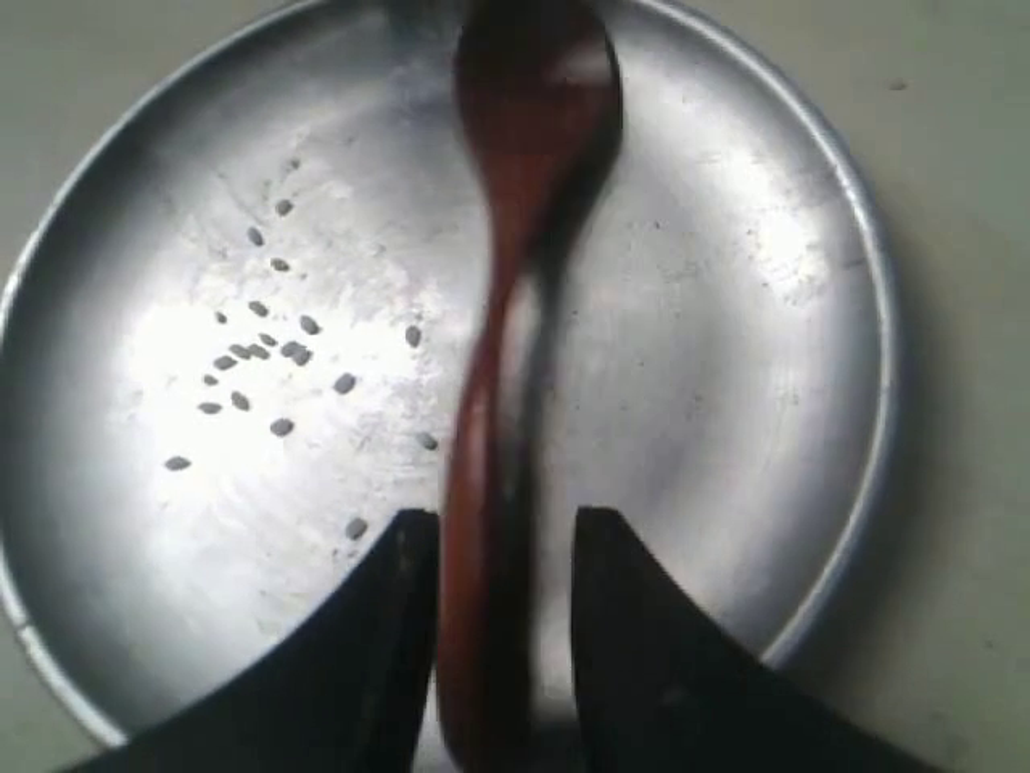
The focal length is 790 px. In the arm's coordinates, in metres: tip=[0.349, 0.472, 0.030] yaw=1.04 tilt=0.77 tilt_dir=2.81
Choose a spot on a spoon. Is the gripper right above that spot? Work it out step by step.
Spoon: pixel (535, 63)
Where the gripper would land: (543, 593)
Error right in the picture ~ -0.001 m
Error up in the picture ~ 0.133 m
Picture right, in the arm's axes = (cos(yaw), sin(yaw)) = (cos(1.04), sin(1.04)) = (0.506, 0.862)
Picture up, in the arm's axes = (-sin(yaw), cos(yaw)) = (-0.862, 0.506)
Move = error right * picture right + error up * picture up = -0.001 * (0.506, 0.862) + 0.133 * (-0.862, 0.506) = (-0.115, 0.066) m
Target = tip + move = (0.349, 0.472) + (-0.115, 0.066) = (0.234, 0.538) m
Distance to move = sqrt((-0.115)**2 + 0.066**2) = 0.133 m
Lined up (within 0.02 m)? 0.133 >= 0.02, so no
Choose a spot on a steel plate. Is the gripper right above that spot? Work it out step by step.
Steel plate: pixel (720, 409)
Where the gripper would land: (543, 593)
Error right in the picture ~ 0.037 m
Error up in the picture ~ 0.037 m
Picture right, in the arm's axes = (cos(yaw), sin(yaw)) = (cos(1.04), sin(1.04)) = (0.506, 0.862)
Picture up, in the arm's axes = (-sin(yaw), cos(yaw)) = (-0.862, 0.506)
Move = error right * picture right + error up * picture up = 0.037 * (0.506, 0.862) + 0.037 * (-0.862, 0.506) = (-0.013, 0.051) m
Target = tip + move = (0.349, 0.472) + (-0.013, 0.051) = (0.336, 0.523) m
Distance to move = sqrt((-0.013)**2 + 0.051**2) = 0.053 m
Lined up (within 0.02 m)? 0.053 >= 0.02, so no
